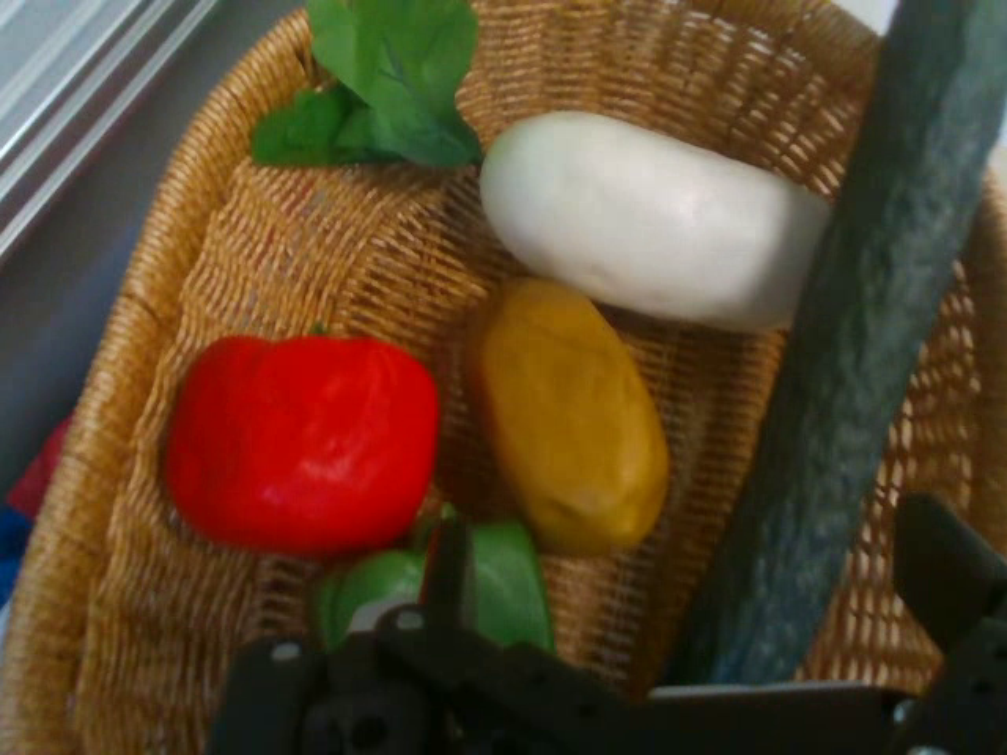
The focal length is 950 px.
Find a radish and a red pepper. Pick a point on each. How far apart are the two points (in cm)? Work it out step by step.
Radish: pixel (649, 217), depth ≈ 30.3 cm
Red pepper: pixel (302, 442), depth ≈ 25.9 cm
Offset across the image ≈ 12.2 cm
Depth offset = 30.3 - 25.9 = 4.4 cm
Total distance = √(offset across the image² + depth offset²) = √(12.2² + 4.4²) = 13.0 cm
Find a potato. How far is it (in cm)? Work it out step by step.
Location: (570, 412)
Edge pixels: (502, 288), (631, 547)
Size in the image = √((631 - 502)² + (547 - 288)²) = 289 px
Physical size ≈ 9.1 cm
Distance from the camera = focal length · physical size / size in the image = 950 · 9.1 / 289 = 29.9 cm
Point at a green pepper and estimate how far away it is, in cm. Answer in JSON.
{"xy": [504, 587], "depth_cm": 26.7}
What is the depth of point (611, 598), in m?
0.320
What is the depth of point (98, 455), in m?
0.260
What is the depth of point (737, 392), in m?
0.342
